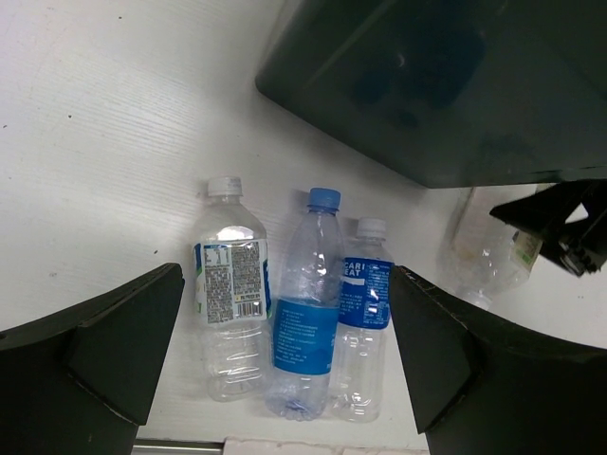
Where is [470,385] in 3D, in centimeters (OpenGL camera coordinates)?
(3.7, -3.3, -7.9)

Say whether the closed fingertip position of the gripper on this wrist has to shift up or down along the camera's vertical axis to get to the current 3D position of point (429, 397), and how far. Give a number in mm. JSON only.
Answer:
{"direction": "down", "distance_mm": 30}

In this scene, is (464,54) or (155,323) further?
(464,54)

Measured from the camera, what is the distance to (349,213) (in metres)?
0.433

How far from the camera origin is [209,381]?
322 millimetres

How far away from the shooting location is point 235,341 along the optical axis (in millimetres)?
321

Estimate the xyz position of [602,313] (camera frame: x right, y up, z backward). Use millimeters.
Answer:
(521, -140, -626)

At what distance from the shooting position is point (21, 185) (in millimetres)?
310

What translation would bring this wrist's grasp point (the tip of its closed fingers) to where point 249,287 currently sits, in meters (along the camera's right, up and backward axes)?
(-0.035, -0.032, -0.173)

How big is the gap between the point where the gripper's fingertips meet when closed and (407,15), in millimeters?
159

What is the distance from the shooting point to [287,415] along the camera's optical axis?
0.350m

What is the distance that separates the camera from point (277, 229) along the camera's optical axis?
400 millimetres

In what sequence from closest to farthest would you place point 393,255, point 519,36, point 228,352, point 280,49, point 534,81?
point 519,36, point 534,81, point 280,49, point 228,352, point 393,255

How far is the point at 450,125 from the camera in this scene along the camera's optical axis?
296 mm

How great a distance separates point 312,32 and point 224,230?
0.166 meters

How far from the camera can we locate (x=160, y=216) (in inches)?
13.90

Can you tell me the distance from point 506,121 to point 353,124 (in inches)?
5.54

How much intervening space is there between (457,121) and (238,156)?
0.208m

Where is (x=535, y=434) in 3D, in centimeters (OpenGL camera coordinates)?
(4.0, -3.4, -6.2)

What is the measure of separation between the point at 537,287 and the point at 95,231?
0.600 metres

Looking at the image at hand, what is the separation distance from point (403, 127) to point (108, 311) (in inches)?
11.72

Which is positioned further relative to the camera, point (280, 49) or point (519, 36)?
point (280, 49)

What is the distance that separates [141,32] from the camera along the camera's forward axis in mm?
345

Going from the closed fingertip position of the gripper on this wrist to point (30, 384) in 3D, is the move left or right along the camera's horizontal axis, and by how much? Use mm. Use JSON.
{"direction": "left", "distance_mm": 43}

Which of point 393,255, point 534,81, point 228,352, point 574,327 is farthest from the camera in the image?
point 574,327

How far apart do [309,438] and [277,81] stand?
1.247 feet
